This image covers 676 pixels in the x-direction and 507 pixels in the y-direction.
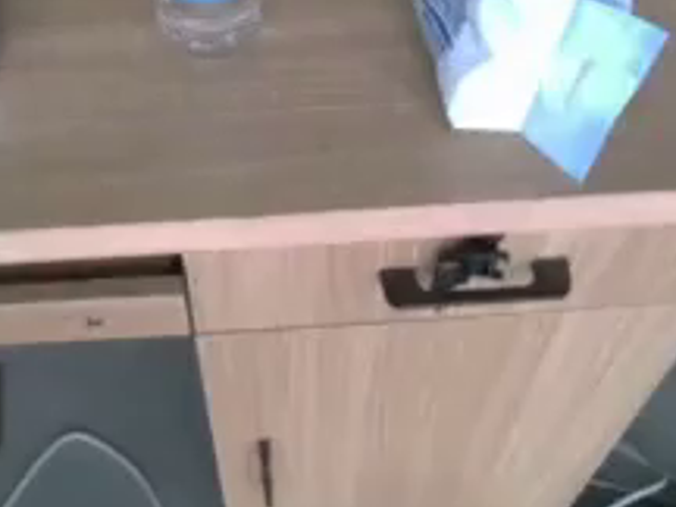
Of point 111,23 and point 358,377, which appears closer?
point 111,23

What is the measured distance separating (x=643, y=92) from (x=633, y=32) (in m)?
0.121

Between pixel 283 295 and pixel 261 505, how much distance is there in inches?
16.55

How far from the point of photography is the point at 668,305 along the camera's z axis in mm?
692

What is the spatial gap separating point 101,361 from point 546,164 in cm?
77.7

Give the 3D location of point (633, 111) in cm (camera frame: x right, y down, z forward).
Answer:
(15.6, -7.7, 56.4)

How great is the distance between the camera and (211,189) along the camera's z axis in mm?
513

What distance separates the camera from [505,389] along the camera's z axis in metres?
0.790

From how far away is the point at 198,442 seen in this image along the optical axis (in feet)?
3.754

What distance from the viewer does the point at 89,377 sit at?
3.824 feet

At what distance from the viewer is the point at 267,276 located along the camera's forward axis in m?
0.583

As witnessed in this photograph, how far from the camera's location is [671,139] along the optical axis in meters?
0.555

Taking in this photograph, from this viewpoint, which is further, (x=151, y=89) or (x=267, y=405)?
(x=267, y=405)

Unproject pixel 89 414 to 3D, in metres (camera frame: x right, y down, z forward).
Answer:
(-0.285, 0.184, 1.147)

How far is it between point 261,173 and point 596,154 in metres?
0.164

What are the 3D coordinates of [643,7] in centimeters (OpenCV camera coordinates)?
(17.2, -14.1, 60.0)

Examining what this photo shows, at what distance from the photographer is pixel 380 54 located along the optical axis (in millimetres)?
565

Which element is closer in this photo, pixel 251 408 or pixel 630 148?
pixel 630 148

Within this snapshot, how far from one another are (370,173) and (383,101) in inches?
1.88

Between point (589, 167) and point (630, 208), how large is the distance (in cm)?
3.9

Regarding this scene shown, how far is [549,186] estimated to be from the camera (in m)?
0.528
